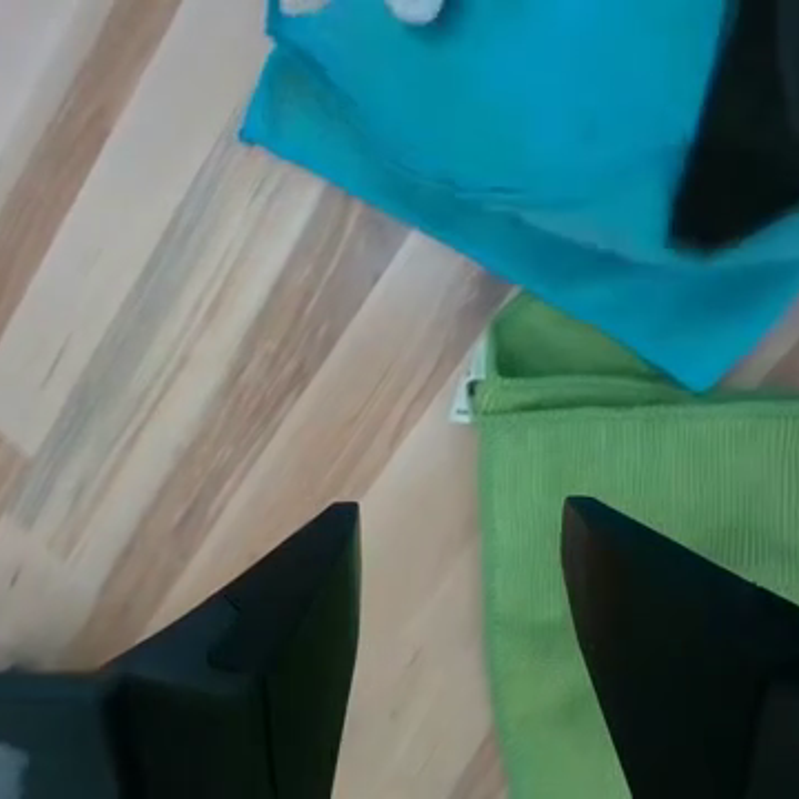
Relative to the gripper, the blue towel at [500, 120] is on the right.
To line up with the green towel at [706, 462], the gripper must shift right.
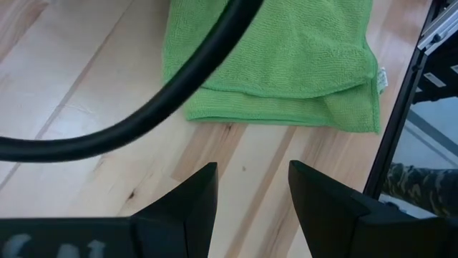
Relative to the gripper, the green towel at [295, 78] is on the right.
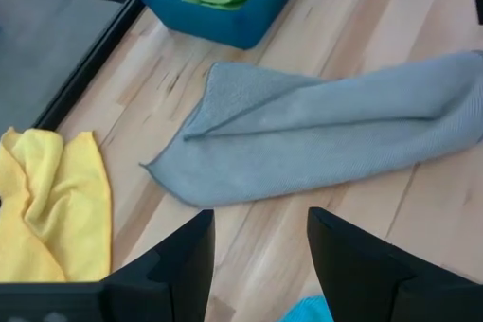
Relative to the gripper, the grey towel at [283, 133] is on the right.
